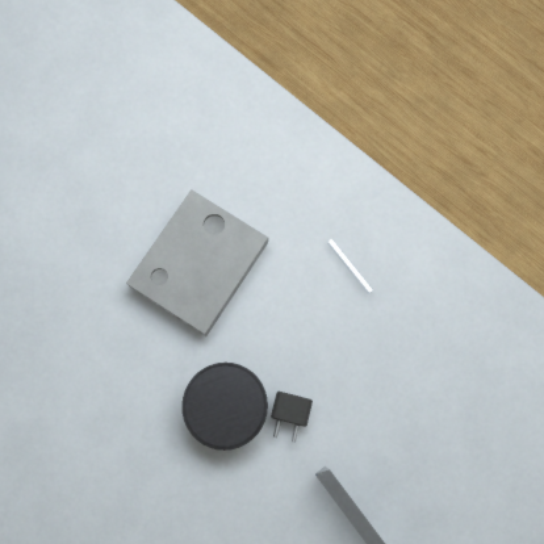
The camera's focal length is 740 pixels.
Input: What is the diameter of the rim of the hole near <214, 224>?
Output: 0.023 meters.
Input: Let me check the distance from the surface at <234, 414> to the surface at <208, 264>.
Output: 0.155 meters.
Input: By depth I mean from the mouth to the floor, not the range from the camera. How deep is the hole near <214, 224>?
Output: 0.008 meters.
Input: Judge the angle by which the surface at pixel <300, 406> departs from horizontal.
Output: 1 deg.
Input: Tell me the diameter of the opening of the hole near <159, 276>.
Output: 0.018 meters.
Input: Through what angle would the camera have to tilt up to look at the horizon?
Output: 79 deg.
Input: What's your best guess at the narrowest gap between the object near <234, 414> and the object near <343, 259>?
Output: 0.146 meters.
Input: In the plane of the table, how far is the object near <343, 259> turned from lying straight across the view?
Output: 52 deg.
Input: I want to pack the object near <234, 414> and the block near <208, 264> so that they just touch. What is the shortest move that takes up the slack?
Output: 0.032 meters.
